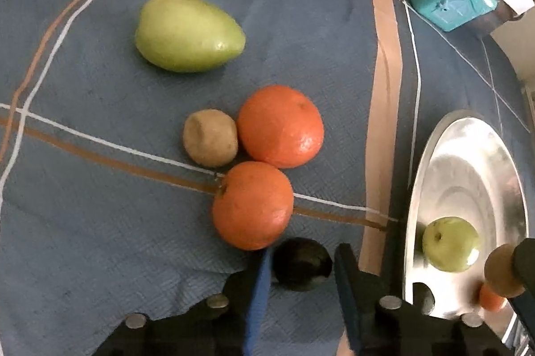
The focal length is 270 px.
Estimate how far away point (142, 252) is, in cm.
10.2
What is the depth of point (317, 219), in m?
0.144
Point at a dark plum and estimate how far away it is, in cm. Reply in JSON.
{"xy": [301, 263], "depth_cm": 11.5}
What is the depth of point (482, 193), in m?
0.238
